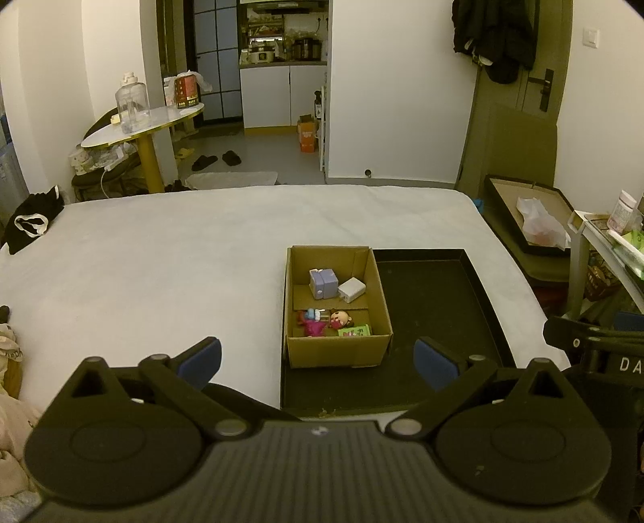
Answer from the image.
Is the pink toy seen at (312, 324) set back farther from the camera than pixel (528, 148)? Return a boolean.
False
Point to a bed, then give the depth in inches.
(161, 262), 26 inches
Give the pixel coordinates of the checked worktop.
I can't spot any checked worktop.
